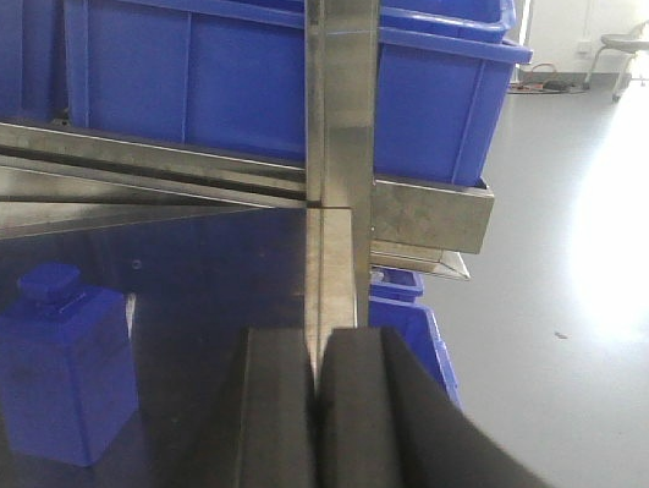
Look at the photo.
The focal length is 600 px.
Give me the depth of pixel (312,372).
Approximately 10.2 cm.
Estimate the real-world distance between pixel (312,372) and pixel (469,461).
Approximately 3.3 cm.
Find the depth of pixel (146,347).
Approximately 35.7 cm.
